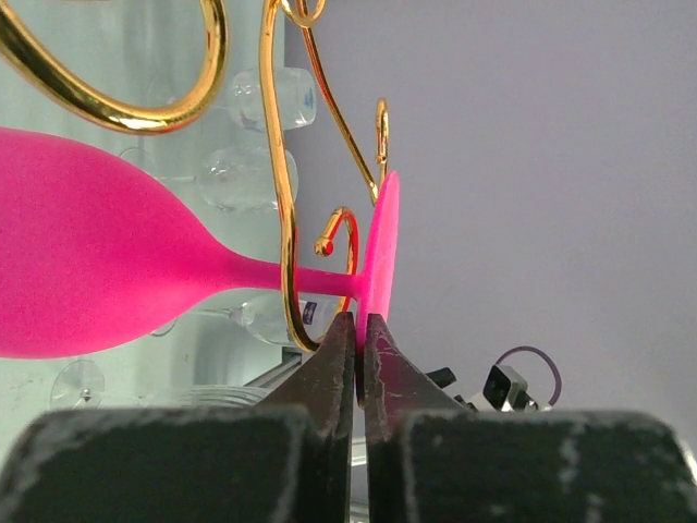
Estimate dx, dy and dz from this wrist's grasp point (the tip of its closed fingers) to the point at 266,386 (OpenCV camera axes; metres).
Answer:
(-0.146, 0.198, 0.669)

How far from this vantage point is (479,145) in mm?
829

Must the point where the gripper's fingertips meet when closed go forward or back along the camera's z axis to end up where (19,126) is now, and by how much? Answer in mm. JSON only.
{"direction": "forward", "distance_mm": 245}

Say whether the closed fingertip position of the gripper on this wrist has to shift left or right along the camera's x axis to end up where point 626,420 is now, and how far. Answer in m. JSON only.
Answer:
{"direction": "right", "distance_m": 0.016}

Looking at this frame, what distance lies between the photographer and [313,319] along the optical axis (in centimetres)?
47.4

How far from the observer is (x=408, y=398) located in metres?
0.079

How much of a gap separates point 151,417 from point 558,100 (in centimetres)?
88.4

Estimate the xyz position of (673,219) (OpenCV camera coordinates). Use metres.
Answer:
(0.534, -0.069, 0.741)

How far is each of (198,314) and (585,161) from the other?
26.16 inches

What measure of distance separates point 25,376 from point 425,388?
43.8 cm

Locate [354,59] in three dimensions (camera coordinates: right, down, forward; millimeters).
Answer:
(12, -384, 889)

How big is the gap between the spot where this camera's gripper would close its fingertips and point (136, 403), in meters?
0.473

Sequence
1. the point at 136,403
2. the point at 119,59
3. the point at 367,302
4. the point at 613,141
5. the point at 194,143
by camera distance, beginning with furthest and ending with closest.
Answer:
the point at 613,141, the point at 194,143, the point at 136,403, the point at 119,59, the point at 367,302

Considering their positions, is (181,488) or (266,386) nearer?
(181,488)

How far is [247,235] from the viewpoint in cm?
75.3

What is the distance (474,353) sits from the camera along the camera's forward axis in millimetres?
857

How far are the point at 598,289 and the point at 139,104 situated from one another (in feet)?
2.434

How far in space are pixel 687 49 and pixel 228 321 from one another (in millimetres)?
839

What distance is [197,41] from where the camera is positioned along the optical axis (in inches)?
24.20

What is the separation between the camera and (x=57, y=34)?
1.387ft

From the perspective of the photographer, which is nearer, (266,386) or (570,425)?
(570,425)

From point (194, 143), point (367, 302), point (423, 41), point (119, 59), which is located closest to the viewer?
point (367, 302)

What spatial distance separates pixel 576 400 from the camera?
806 mm

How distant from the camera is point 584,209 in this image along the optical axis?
78.2 cm

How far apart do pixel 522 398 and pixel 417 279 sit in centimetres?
40.9

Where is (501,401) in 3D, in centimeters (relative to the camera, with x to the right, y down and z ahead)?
(16.8, 15.3, 50.4)

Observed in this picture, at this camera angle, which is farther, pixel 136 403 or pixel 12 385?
pixel 136 403
